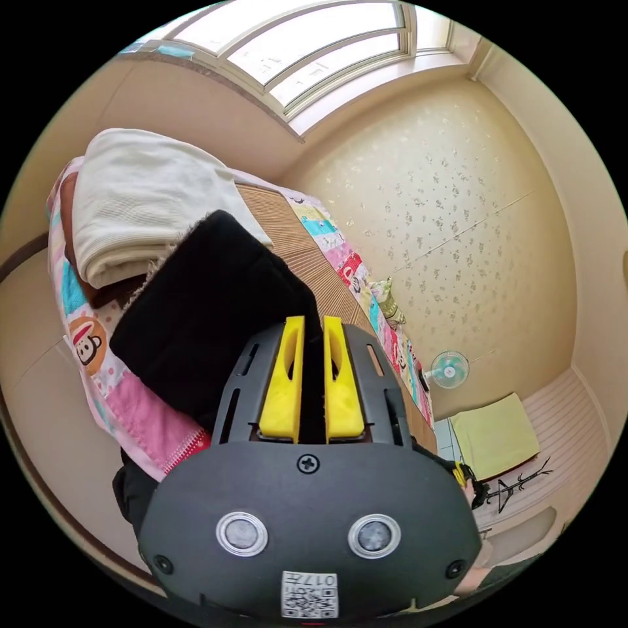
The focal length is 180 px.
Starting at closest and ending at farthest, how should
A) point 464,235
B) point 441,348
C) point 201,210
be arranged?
point 201,210 < point 464,235 < point 441,348

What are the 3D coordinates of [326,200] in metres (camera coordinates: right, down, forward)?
(0.106, -1.440, 1.953)

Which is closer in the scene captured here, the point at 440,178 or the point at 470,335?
the point at 440,178

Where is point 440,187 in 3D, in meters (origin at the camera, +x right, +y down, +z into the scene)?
(1.392, -1.501, 1.477)

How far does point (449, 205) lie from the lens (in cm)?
152.8

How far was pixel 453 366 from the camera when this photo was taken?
1881 mm

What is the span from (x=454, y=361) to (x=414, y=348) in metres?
0.607

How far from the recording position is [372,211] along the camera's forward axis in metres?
1.861

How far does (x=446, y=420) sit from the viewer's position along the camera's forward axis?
250.1 cm

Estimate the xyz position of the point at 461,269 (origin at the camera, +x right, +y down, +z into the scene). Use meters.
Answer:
(1.736, -0.613, 1.775)

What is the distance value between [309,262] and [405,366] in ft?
4.677

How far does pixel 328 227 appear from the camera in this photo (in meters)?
1.675

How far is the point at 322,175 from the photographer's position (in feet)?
6.010

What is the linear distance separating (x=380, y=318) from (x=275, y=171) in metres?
1.987

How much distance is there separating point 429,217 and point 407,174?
559 mm

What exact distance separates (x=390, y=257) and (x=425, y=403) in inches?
69.27

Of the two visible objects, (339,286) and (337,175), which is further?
(337,175)

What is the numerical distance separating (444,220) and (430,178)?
0.507 meters

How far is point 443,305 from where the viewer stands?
6.626ft

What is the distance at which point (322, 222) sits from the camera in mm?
1585

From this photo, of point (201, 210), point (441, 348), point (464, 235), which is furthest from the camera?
point (441, 348)

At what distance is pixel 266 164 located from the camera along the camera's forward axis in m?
1.461

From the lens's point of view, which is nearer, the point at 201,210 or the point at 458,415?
the point at 201,210
